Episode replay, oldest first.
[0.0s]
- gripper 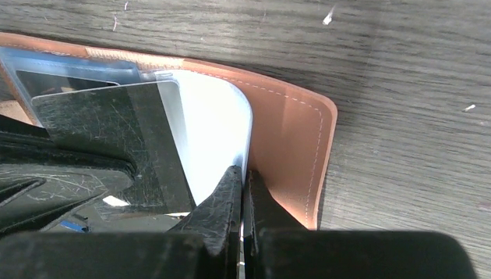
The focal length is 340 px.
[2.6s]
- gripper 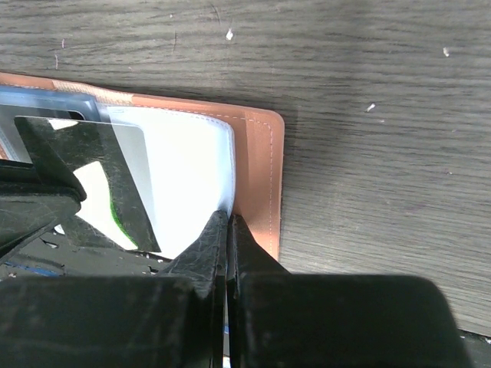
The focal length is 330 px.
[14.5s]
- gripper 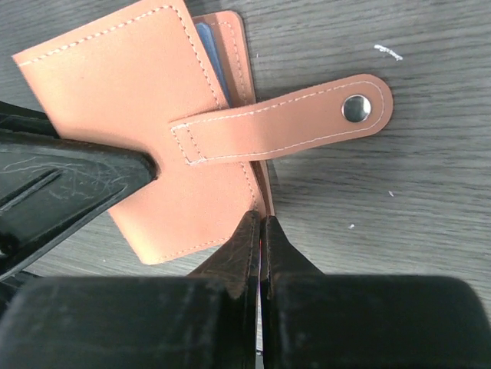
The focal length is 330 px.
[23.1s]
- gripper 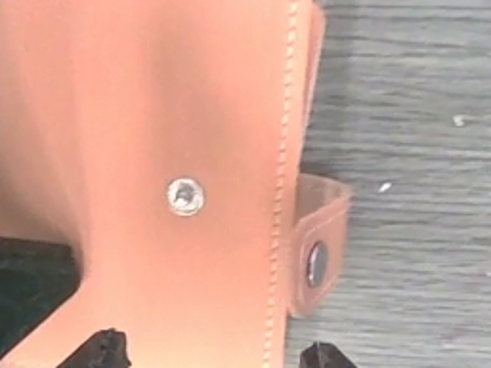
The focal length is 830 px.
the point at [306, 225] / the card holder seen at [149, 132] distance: 4.3 cm
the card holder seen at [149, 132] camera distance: 19.0 cm
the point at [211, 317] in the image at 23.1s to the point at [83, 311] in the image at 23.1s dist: 3.3 cm
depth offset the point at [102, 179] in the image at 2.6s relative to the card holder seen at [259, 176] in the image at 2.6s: 2.6 cm
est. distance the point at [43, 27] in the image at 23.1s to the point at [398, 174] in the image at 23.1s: 9.1 cm
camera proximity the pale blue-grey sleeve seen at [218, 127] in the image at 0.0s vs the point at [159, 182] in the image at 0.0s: The pale blue-grey sleeve seen at [218, 127] in the image at 0.0s
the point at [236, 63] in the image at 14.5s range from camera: 12.7 cm
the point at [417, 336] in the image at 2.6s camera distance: 3.1 cm
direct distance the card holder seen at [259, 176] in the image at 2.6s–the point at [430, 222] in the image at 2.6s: 6.6 cm
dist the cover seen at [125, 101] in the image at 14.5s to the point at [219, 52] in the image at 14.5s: 4.0 cm
